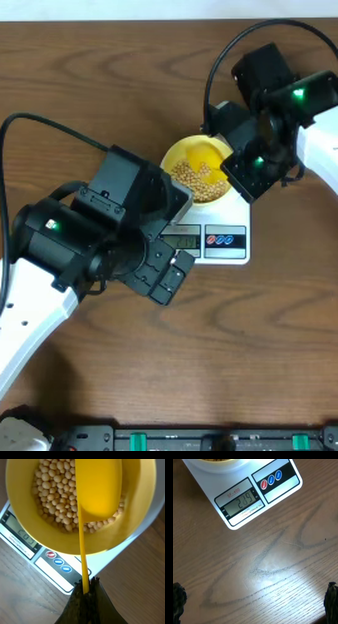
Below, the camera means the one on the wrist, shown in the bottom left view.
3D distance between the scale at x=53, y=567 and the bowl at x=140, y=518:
13.6 cm
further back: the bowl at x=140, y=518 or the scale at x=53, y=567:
the scale
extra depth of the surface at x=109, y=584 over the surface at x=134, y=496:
8.2 cm
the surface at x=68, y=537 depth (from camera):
15.5 cm
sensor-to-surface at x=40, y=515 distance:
15.8 cm
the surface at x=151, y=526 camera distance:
19.3 cm
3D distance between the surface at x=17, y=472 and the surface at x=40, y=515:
4.6 cm
